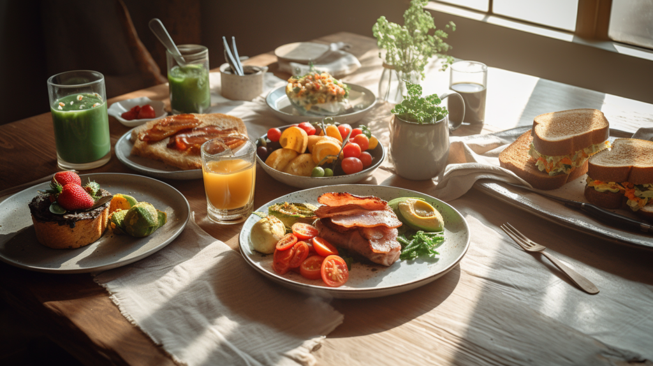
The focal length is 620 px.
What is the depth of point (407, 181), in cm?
87.8
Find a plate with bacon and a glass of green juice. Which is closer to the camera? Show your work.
Plate with bacon: at (352, 241), depth ~ 68.4 cm
Glass of green juice: at (80, 119), depth ~ 86.6 cm
Depths: 68.4 < 86.6
Answer: plate with bacon
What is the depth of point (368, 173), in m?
0.85
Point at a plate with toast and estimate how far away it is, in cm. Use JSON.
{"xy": [174, 144], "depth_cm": 92.1}
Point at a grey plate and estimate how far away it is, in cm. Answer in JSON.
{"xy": [368, 273], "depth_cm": 67.3}
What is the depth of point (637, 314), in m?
0.63
